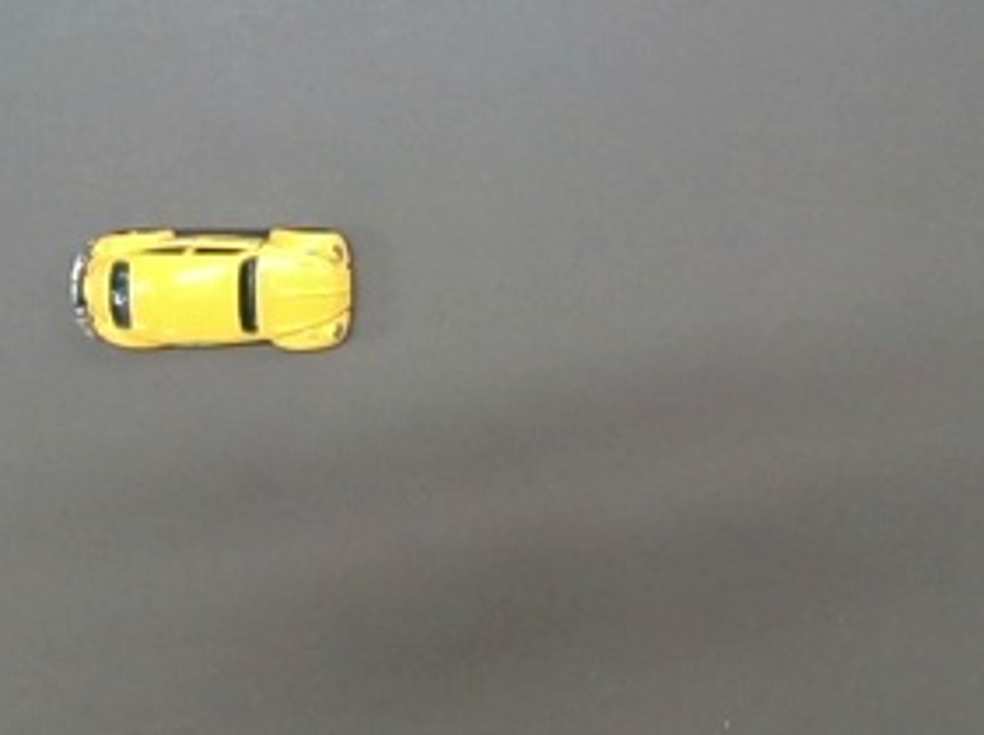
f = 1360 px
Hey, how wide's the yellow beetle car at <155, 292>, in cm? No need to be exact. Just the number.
4
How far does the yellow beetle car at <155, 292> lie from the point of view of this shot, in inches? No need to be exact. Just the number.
20
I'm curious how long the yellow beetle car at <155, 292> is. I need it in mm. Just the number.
111
